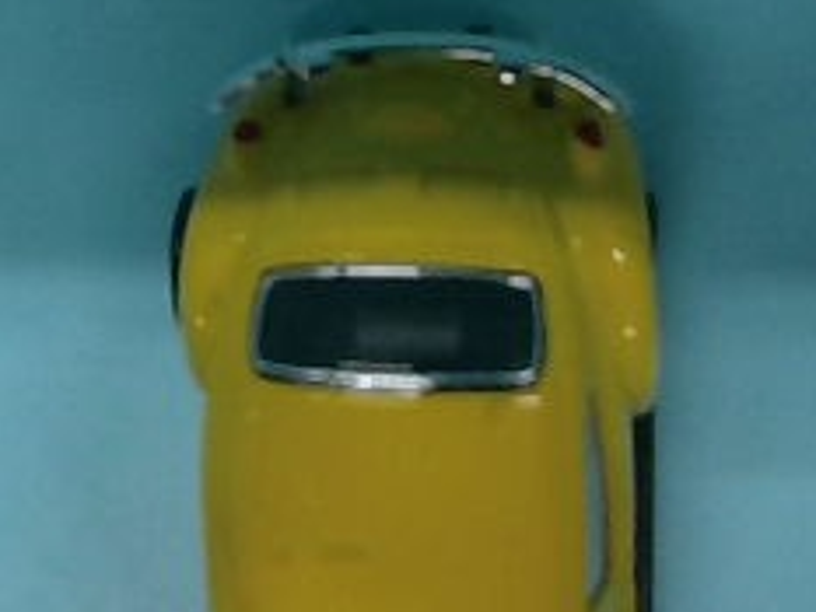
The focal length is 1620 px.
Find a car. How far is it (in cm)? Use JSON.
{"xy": [415, 232], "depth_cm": 14.2}
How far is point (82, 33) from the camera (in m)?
0.177
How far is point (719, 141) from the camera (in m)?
0.165
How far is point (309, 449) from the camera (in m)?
0.145
